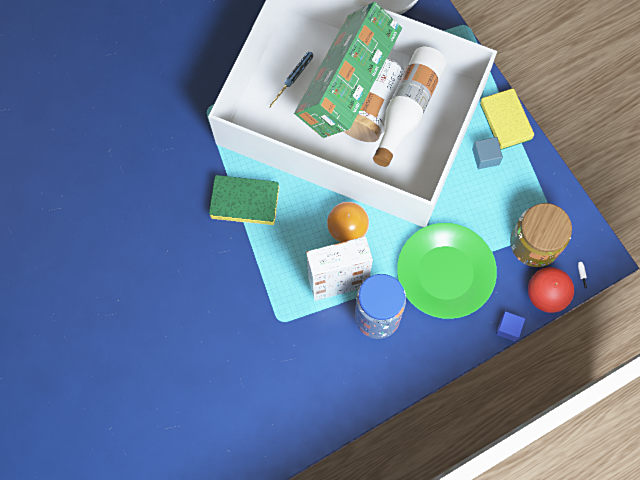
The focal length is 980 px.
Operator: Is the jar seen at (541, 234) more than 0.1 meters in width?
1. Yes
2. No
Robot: 2. No
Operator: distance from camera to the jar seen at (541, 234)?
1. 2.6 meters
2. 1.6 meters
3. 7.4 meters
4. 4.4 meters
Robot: 2. 1.6 meters
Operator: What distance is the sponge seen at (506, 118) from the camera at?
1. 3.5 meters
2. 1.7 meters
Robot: 2. 1.7 meters
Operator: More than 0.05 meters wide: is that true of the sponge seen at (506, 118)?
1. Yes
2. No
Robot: 1. Yes
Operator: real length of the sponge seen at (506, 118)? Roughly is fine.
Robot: 0.1 meters
